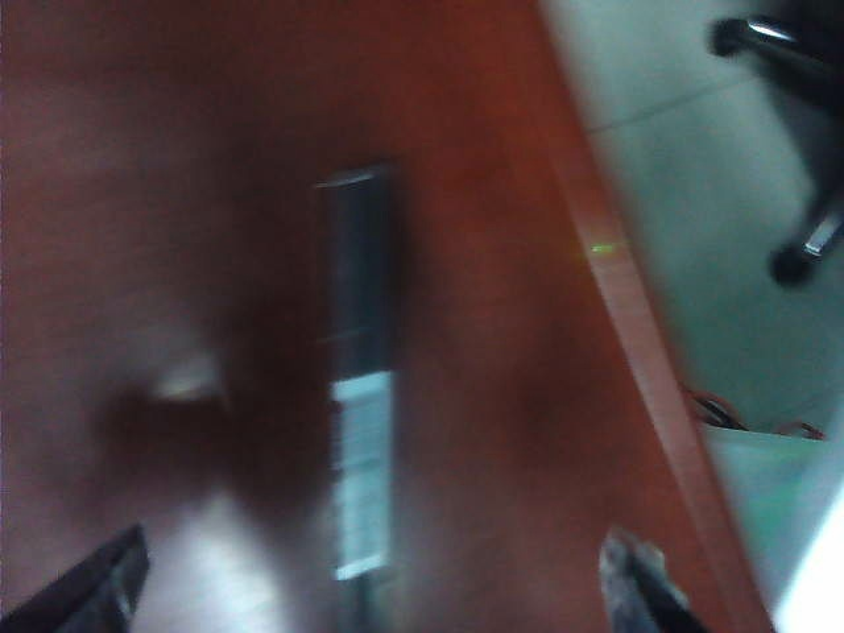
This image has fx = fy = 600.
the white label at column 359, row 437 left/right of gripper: left
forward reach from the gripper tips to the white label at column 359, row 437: 7.2 centimetres
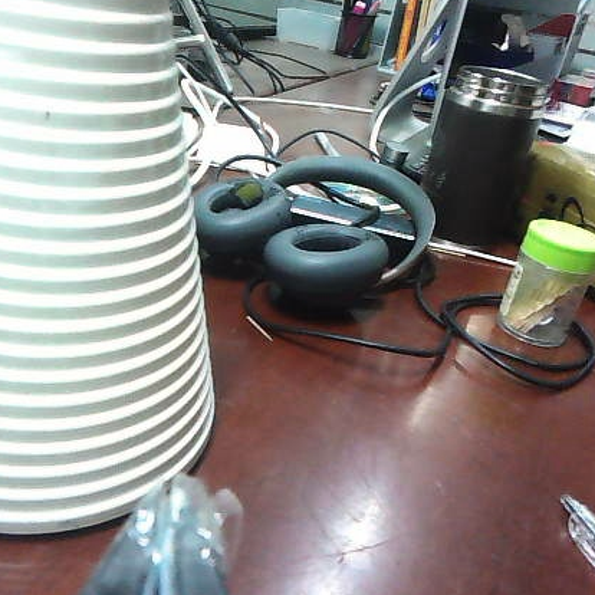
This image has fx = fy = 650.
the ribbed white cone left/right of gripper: left
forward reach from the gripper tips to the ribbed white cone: 14.4 centimetres
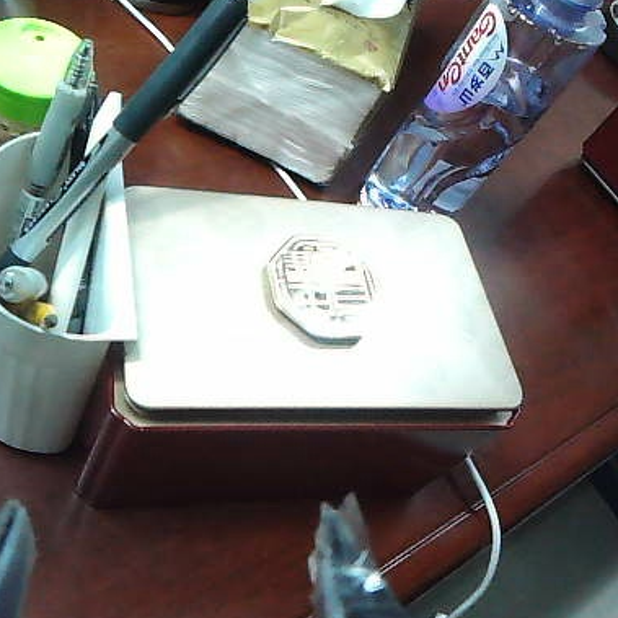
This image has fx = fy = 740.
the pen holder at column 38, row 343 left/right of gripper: left
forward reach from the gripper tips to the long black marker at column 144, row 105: 16.6 centimetres
